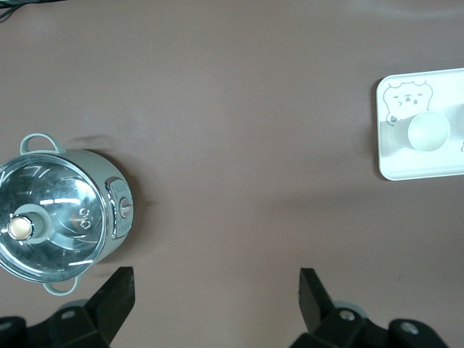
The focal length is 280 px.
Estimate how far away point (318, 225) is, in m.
0.630
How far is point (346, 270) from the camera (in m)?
0.639
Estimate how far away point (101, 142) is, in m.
0.625
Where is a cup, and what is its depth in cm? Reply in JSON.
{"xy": [423, 132], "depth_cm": 52.1}
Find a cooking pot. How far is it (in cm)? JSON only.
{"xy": [67, 212], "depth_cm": 53.5}
